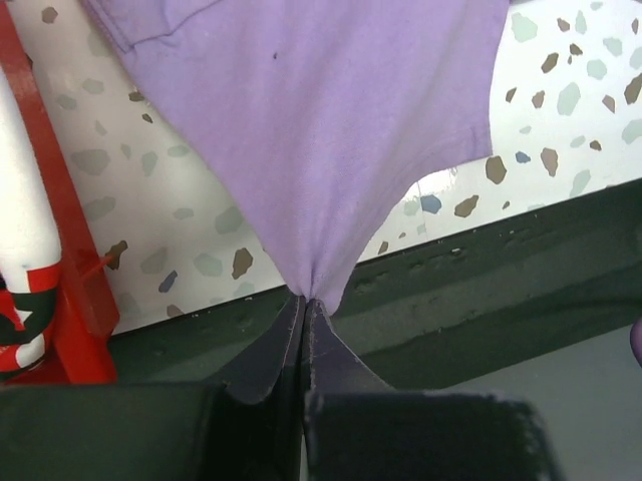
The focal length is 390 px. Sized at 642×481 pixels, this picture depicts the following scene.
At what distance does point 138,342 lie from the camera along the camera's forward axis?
0.243 meters

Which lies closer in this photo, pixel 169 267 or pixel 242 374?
pixel 242 374

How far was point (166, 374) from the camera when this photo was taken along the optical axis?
24.9 cm

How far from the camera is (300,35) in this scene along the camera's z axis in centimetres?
20.6

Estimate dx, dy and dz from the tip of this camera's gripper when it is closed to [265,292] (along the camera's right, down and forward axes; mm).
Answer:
(-32, 7, 103)

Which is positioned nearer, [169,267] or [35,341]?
[35,341]

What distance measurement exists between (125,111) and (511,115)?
233mm

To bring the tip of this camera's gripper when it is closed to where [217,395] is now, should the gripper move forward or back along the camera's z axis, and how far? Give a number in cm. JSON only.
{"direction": "back", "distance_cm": 10.9}

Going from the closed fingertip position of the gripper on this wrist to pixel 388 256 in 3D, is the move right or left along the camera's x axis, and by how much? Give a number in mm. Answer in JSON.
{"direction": "right", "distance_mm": 49}

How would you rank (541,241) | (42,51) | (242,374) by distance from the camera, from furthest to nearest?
(541,241)
(42,51)
(242,374)

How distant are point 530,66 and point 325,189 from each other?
16.1 centimetres

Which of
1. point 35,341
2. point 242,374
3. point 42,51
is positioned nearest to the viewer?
point 242,374

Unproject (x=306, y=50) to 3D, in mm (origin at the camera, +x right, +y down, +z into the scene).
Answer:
(-11, -103, 207)

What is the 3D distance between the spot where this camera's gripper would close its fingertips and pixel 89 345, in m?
0.094

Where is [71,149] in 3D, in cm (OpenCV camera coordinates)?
(-14.0, -5.2, 21.2)

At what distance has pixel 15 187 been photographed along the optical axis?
0.134 m

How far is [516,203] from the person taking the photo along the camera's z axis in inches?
10.54

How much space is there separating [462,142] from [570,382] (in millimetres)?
214

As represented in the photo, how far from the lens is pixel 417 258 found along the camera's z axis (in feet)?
0.860

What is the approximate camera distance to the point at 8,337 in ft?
0.506

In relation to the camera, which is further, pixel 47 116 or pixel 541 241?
pixel 541 241

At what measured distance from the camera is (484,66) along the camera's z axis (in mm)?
238

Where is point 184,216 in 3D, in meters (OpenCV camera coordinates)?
(-0.085, -0.016, 0.232)

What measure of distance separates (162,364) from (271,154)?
0.150 m

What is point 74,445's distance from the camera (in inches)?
1.21

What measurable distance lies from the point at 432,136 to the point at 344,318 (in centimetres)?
12.9

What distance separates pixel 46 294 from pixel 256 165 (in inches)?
4.53
